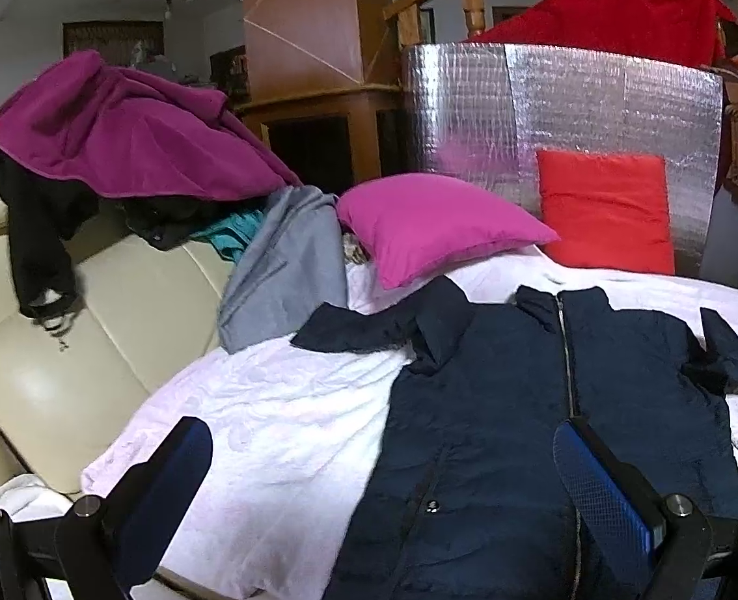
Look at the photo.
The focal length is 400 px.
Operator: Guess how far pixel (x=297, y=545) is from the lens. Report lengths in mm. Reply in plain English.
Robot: From the viewpoint of this photo, pixel (x=297, y=545) is 354 millimeters away.
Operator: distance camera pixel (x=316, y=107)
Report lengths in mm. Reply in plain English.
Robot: Looking through the camera, pixel (x=316, y=107) is about 1018 millimeters away.
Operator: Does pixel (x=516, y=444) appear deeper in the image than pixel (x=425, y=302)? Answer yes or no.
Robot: No.
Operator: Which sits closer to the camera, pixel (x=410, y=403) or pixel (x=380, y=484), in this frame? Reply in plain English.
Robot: The nearer to the camera, of pixel (x=410, y=403) and pixel (x=380, y=484), is pixel (x=380, y=484).
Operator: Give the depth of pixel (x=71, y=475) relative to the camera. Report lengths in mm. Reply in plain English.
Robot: Measured from the camera, pixel (x=71, y=475) is 433 millimeters away.
